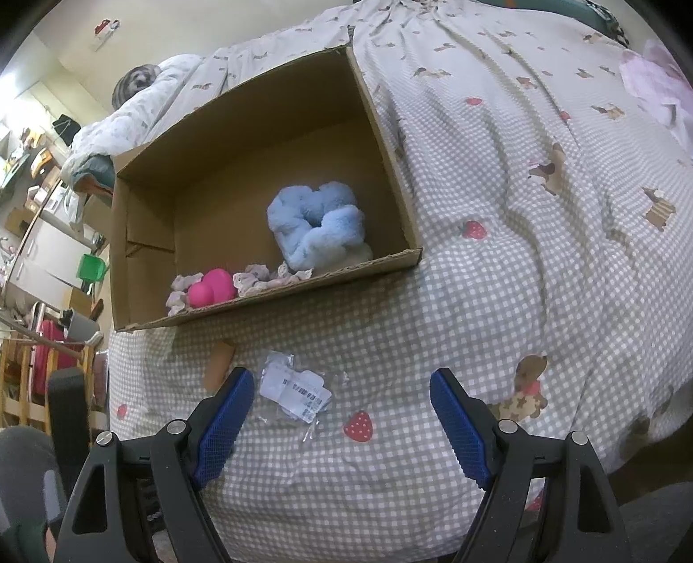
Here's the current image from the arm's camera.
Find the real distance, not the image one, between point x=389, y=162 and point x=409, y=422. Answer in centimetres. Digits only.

16.9

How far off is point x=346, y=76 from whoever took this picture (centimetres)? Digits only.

19.6

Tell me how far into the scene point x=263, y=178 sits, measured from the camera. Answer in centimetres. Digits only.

28.1

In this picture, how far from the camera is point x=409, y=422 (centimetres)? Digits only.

16.4

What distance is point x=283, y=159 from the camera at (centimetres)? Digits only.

27.7

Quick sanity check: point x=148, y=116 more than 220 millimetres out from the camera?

Yes.

